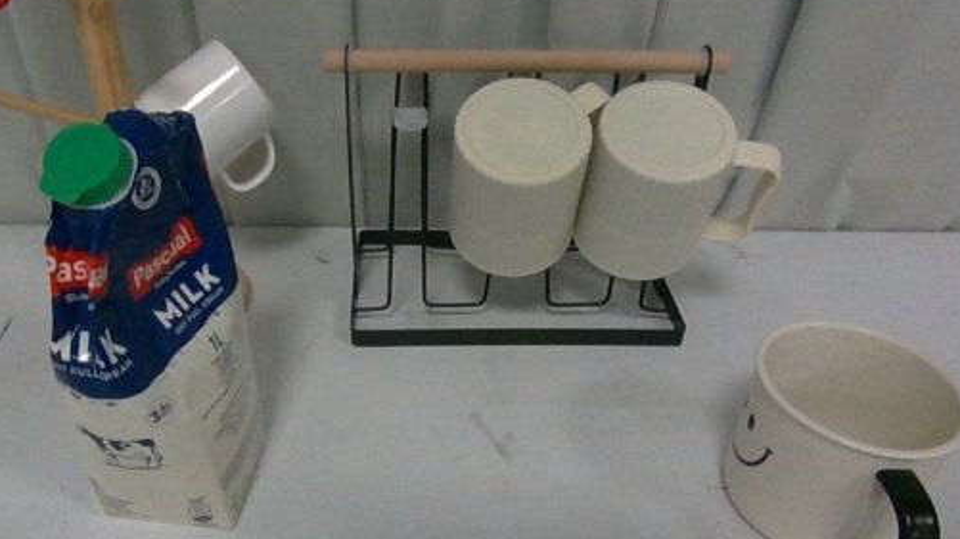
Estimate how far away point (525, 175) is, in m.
0.40
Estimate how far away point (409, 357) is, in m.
0.53
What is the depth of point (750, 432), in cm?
37.7
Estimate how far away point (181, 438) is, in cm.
34.1
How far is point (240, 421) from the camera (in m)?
0.39
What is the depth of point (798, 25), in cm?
50.2
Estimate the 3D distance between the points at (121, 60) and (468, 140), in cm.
21.0
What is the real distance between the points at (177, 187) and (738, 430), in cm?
31.1
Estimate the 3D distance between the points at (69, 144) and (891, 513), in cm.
37.3
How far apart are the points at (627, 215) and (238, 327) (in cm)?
22.8
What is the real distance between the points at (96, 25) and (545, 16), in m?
0.29
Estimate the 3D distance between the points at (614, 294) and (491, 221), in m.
0.15
